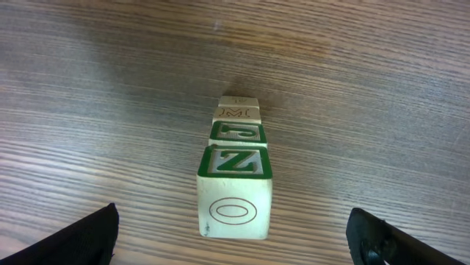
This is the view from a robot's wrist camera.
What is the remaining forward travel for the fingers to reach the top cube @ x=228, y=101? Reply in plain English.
The fingertips would draw level with the top cube @ x=228, y=101 after a forward move of 10.4 centimeters.
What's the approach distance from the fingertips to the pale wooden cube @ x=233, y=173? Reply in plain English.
The remaining forward travel before the fingers are even with the pale wooden cube @ x=233, y=173 is 0.8 centimeters.
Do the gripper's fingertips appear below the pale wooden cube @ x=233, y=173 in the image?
Yes.
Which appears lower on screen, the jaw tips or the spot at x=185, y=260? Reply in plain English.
The spot at x=185, y=260 is lower in the frame.
